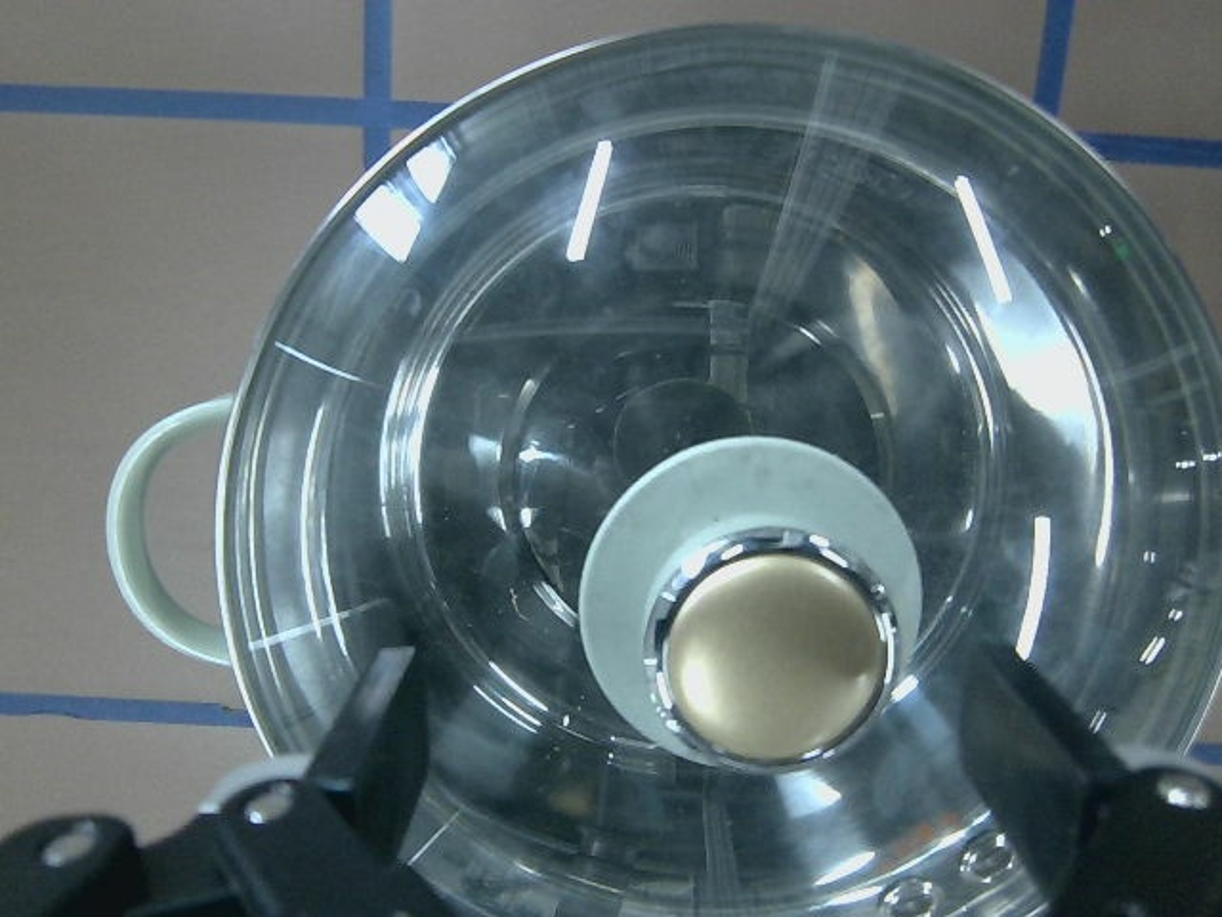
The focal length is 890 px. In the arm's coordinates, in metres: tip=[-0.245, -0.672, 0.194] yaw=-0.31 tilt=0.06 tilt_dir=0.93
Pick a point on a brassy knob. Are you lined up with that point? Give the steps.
Brassy knob: at (774, 660)
Spot straight below the gripper: (690, 672)
Offset right in the image ≈ 0.014 m
Offset up in the image ≈ 0.005 m
Image right, in the arm's axes = (cos(yaw), sin(yaw)) = (cos(-0.31), sin(-0.31)) = (0.952, -0.305)
Image up, in the arm's axes = (-sin(yaw), cos(yaw)) = (0.305, 0.952)
Move = offset right × image right + offset up × image up = 0.014 × (0.952, -0.305) + 0.005 × (0.305, 0.952) = (0.015, 0.000) m
Goal = tip + move = (-0.245, -0.672) + (0.015, 0.000) = (-0.230, -0.672) m
Length of the move = √(0.015² + 0.000²) = 0.015 m
Lined up (within 0.02 m)? 0.015 < 0.02, so yes
